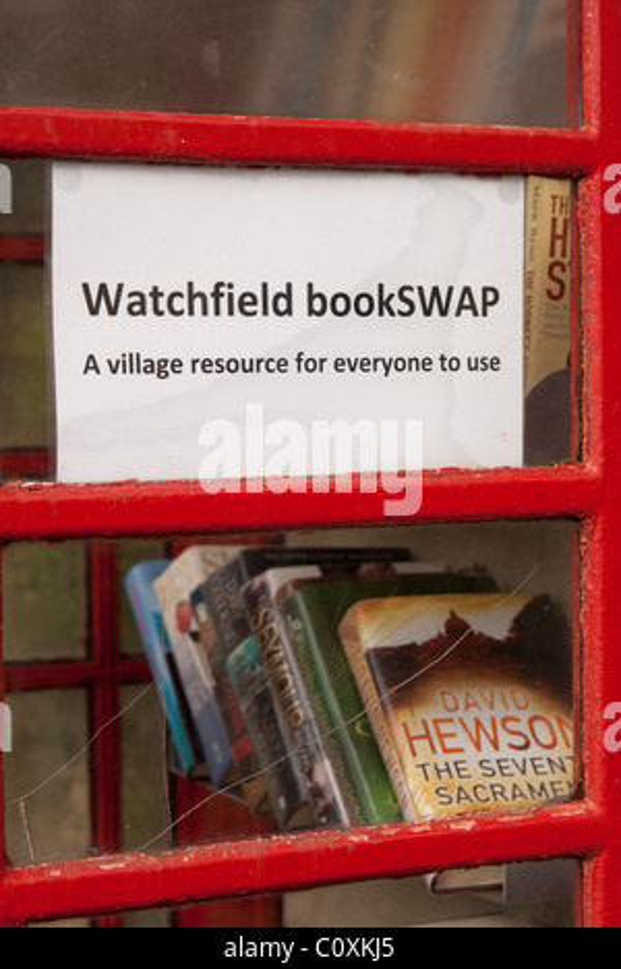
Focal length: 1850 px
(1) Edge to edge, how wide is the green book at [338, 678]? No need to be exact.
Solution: roughly 14 cm
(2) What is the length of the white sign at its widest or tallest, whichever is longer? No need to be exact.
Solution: roughly 29 cm
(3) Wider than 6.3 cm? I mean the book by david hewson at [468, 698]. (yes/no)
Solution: yes
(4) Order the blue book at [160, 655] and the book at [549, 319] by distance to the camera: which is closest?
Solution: the book
